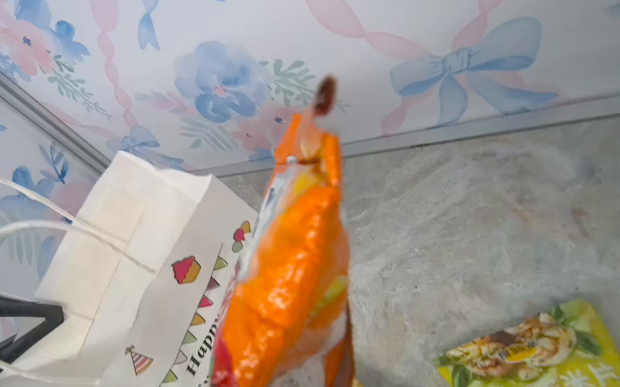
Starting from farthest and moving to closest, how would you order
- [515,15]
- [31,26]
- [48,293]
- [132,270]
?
[31,26] > [515,15] > [132,270] > [48,293]

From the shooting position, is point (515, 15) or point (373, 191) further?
point (373, 191)

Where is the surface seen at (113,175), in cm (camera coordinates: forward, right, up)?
(30.3, -17.2, 1.6)

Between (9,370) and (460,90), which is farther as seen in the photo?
(460,90)

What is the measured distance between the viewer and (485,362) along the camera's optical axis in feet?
1.194

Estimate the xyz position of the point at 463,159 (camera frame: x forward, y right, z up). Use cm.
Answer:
(51.6, 17.5, 3.3)

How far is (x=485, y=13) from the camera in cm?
45.5

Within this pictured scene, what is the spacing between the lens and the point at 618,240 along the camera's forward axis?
41.3cm

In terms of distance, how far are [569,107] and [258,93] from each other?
0.366 meters

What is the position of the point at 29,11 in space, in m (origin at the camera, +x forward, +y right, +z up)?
(0.498, -0.407, 0.254)

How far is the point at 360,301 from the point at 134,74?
1.531 ft

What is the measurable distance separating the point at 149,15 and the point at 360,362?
487 millimetres

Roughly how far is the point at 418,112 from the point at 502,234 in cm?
19.1

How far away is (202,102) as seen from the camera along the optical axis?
0.607m

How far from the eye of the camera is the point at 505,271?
1.414 feet

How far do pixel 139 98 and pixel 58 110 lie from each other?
208 millimetres

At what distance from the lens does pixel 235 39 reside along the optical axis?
507 mm

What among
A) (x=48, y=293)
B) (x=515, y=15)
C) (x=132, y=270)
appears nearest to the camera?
(x=48, y=293)

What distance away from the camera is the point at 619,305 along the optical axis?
0.386m

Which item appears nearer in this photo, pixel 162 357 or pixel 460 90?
pixel 162 357

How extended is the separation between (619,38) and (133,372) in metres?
0.531

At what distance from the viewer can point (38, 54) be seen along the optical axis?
561mm

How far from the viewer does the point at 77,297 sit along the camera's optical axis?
0.292 metres
